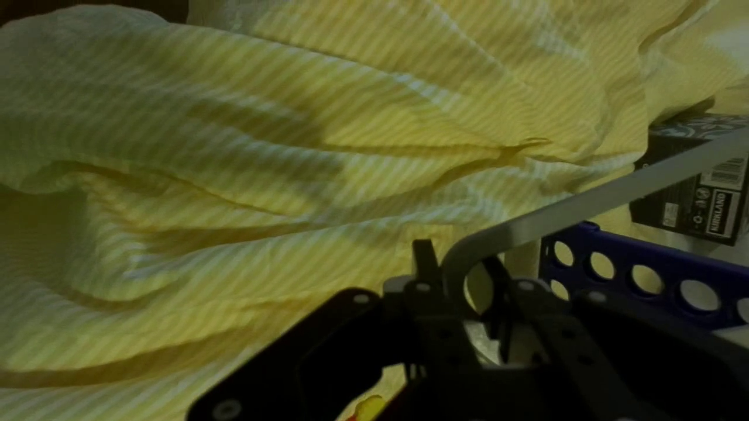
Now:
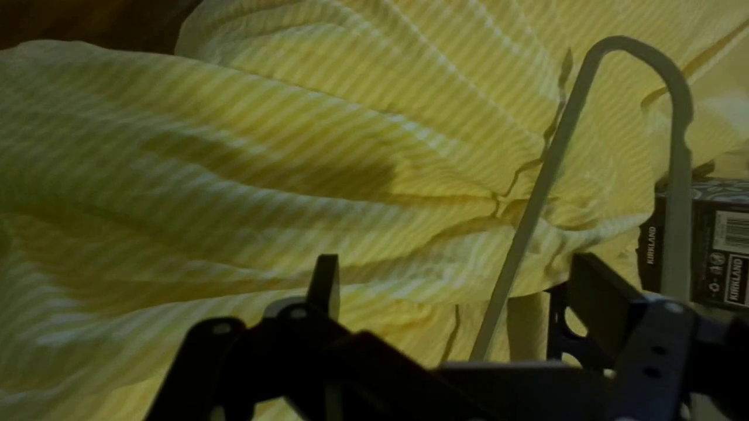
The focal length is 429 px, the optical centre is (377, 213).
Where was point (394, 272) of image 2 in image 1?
[403, 215]
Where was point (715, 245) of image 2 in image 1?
[702, 181]
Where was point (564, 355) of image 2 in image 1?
[553, 282]
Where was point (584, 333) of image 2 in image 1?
[570, 263]
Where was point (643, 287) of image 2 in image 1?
[634, 219]
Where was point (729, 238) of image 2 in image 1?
[715, 174]
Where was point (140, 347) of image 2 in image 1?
[202, 279]
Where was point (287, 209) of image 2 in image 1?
[311, 163]
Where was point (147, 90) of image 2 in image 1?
[184, 60]
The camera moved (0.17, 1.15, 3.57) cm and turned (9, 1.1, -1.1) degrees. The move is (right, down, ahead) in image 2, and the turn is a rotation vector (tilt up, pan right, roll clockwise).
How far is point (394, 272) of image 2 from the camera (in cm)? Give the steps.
Match in image 1: (403, 215)
Lens distortion: small
With the camera's turn undone = (403, 215) rotated by (-9, -1.1, 1.1) degrees = (394, 283)
Parallax in y = 283 - 272 = 11 px
Pixels from centre = 283 - 213 = 70 px
Depth = (focal length * move down - pixels from centre * move ahead) / parallax = (429 * 1.15 - 70 * 3.57) / 11 = (493.35 - 249.9) / 11 = 243.45 / 11 = 22.1 cm
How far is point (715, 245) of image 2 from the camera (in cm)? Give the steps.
Match in image 1: (702, 181)
Lens distortion: small
With the camera's turn undone = (702, 181) rotated by (-9, -1.1, 1.1) degrees = (690, 255)
Parallax in x = 690 - 715 = -25 px
Pixels from centre = 690 - 377 = 313 px
Depth = (focal length * move right - pixels from centre * move ahead) / parallax = (429 * 0.17 - 313 * 3.57) / (-25) = (72.93 - 1117.41) / (-25) = -1044.48 / (-25) = 41.8 cm
